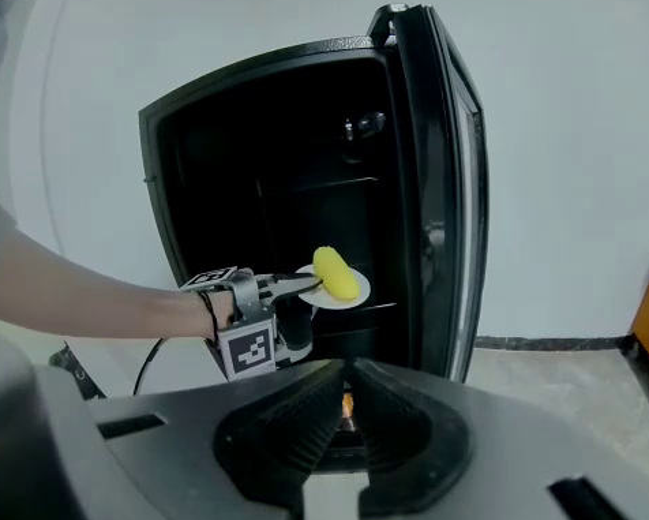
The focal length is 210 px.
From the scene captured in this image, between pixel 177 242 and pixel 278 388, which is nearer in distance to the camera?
pixel 278 388

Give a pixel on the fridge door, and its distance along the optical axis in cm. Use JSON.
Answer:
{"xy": [441, 187], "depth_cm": 18.2}

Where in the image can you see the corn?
[336, 275]

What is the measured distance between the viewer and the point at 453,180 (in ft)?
0.57

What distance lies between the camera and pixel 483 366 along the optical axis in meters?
0.79

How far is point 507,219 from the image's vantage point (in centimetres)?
58.8

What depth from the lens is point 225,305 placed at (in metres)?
0.22

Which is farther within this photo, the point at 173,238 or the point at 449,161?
the point at 173,238

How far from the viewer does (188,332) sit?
205mm

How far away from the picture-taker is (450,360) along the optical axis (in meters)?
0.25

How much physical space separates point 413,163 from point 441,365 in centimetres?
28.2

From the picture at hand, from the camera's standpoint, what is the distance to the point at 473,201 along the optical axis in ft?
1.44

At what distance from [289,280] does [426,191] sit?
19.8 cm

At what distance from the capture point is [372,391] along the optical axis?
0.09 metres

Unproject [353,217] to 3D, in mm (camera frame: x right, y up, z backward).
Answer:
(75, 111, -527)

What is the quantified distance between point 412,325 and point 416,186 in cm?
18.7

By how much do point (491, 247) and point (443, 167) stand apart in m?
0.73

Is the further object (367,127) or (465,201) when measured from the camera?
(367,127)

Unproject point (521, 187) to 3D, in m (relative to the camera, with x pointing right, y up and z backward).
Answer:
(0.691, 0.265, -0.517)
